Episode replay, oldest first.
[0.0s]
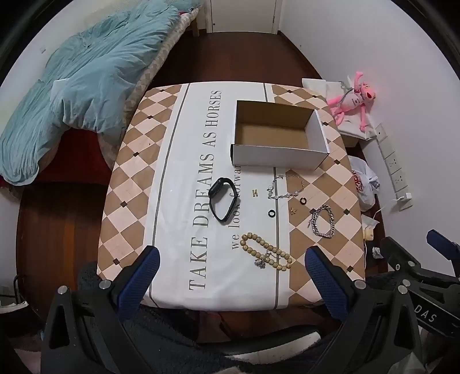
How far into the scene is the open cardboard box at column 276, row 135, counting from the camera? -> The depth is 37.2 cm.
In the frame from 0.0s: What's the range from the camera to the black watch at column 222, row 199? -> It's about 32.3 cm away.
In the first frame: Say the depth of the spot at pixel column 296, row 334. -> Its depth is about 26.3 cm.
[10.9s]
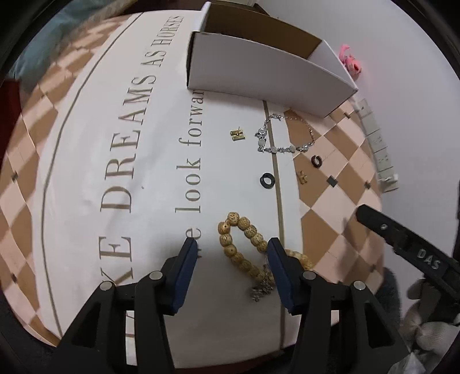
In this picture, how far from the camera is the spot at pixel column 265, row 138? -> Approximately 16.2 cm.
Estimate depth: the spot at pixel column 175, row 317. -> Roughly 10.8 cm.
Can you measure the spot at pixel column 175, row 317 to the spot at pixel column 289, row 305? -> Around 9.1 cm, point to point.
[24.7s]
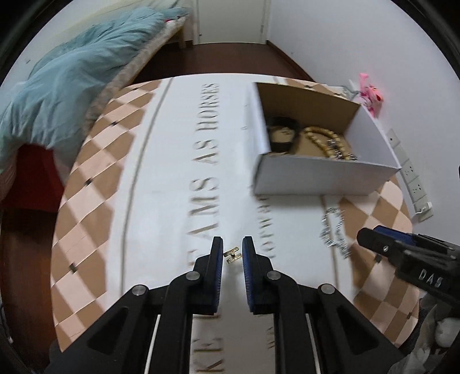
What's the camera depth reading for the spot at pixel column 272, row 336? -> 12.4 cm from the camera.
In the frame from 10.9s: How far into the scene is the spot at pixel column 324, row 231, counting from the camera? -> The spot at pixel column 324, row 231 sits about 16.0 cm away.
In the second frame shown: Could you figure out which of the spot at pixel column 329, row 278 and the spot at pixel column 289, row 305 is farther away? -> Farther: the spot at pixel column 329, row 278
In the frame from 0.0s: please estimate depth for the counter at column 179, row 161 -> About 34.9 cm.
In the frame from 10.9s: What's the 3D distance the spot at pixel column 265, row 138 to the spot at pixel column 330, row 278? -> Close to 16.0 cm.
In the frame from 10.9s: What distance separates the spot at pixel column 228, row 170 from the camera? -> Maybe 14.6 cm.
